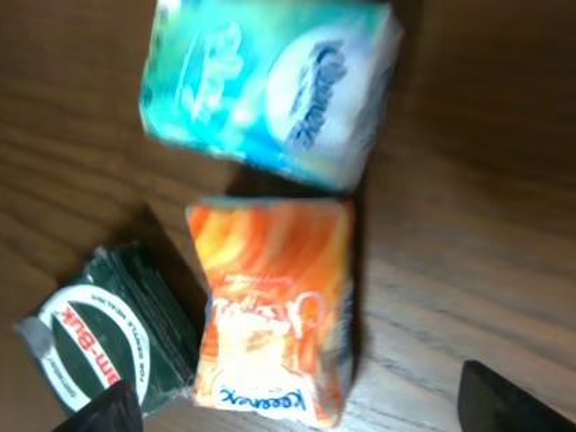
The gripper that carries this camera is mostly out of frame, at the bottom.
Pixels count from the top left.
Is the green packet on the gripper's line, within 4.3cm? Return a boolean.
False
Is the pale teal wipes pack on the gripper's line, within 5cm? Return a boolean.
False
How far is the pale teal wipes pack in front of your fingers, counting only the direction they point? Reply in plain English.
Only counting the approach direction, the pale teal wipes pack is forward of the fingertip plane by 6.3cm.
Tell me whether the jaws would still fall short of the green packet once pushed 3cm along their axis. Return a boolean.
True
